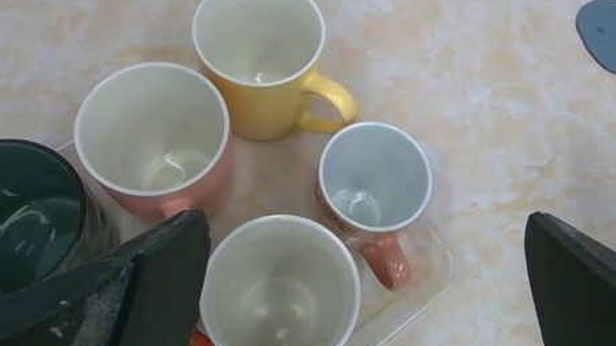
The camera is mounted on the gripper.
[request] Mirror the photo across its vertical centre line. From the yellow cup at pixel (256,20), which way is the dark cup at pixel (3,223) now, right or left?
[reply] right
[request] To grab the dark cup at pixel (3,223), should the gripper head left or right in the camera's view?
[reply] left
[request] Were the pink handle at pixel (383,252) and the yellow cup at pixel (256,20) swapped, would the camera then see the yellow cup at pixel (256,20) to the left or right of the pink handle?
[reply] right
